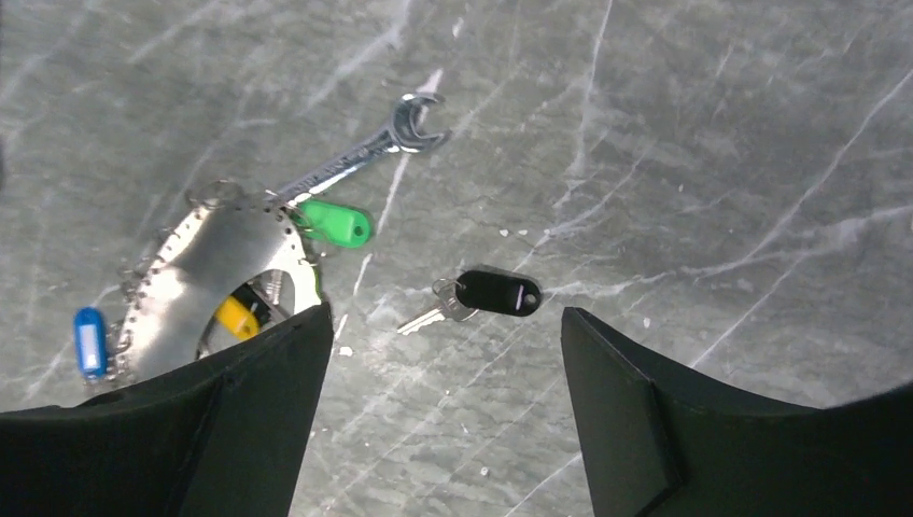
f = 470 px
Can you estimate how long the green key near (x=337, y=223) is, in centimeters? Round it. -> 4 cm.
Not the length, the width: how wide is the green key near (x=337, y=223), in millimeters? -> 23 mm.
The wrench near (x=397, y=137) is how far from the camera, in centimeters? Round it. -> 27 cm.
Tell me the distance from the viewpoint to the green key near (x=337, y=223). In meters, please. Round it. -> 0.28 m.
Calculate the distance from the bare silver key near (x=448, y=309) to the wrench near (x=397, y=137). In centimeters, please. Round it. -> 10 cm.
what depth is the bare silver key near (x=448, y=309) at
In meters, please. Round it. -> 0.28 m.
